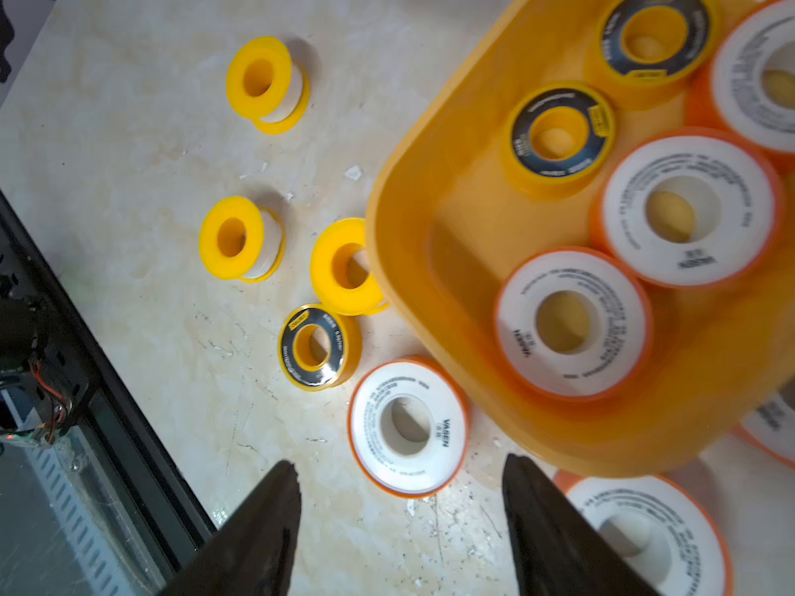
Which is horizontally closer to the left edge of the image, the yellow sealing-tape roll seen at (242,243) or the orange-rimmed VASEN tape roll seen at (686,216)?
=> the yellow sealing-tape roll
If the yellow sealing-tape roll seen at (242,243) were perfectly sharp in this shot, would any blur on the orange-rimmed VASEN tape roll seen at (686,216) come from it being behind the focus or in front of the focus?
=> in front of the focus
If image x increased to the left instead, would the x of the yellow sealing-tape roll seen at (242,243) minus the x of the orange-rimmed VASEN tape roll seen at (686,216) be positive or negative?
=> positive
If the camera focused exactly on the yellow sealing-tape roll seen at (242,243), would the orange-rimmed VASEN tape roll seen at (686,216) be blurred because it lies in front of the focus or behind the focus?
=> in front of the focus
